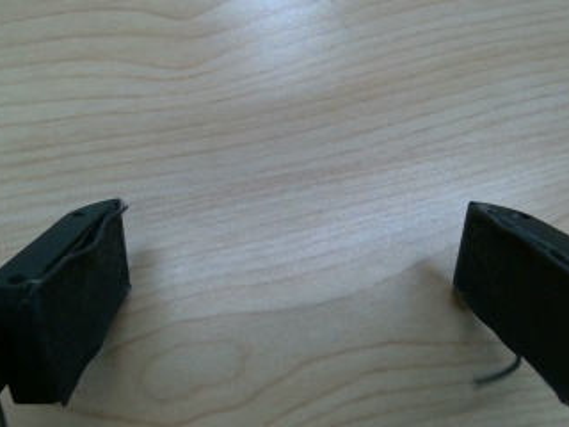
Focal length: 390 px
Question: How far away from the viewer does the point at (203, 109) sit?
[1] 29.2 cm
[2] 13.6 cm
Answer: 2

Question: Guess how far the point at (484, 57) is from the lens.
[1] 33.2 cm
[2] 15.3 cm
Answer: 2

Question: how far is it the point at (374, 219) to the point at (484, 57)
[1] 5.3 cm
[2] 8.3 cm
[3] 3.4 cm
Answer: 2

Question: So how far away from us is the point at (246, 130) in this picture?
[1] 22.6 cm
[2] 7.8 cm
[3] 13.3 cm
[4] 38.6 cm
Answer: 3

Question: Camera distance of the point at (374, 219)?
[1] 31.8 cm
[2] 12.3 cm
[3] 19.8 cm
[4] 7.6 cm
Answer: 2

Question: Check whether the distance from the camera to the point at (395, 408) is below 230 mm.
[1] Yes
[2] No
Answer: 1

